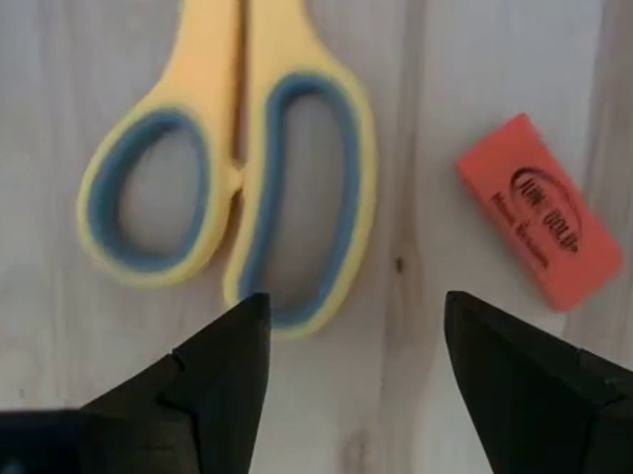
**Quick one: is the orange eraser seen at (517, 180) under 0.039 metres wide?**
Yes

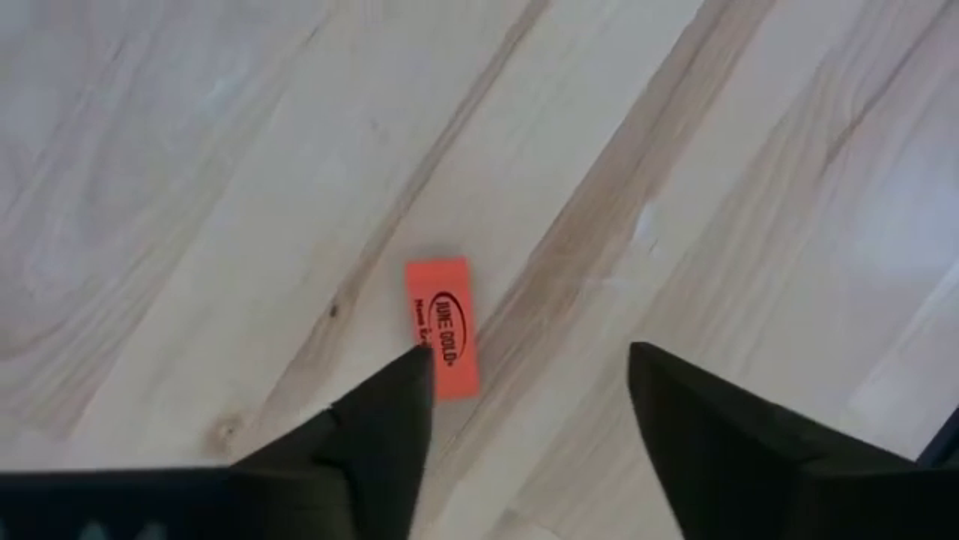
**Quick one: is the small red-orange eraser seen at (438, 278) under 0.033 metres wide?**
Yes

